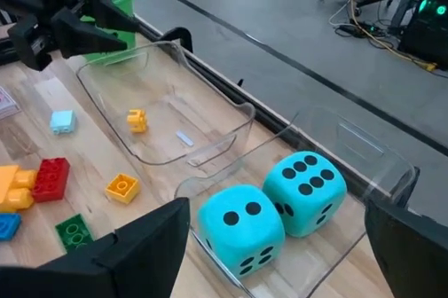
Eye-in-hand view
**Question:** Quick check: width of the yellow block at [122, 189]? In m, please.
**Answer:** My estimate is 0.039 m.

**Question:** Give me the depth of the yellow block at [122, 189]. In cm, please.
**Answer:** Looks like 40.0 cm.

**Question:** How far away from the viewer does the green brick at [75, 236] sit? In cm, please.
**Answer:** About 35.0 cm from the camera.

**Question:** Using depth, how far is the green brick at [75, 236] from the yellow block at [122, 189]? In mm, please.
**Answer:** Roughly 81 mm in a straight line.

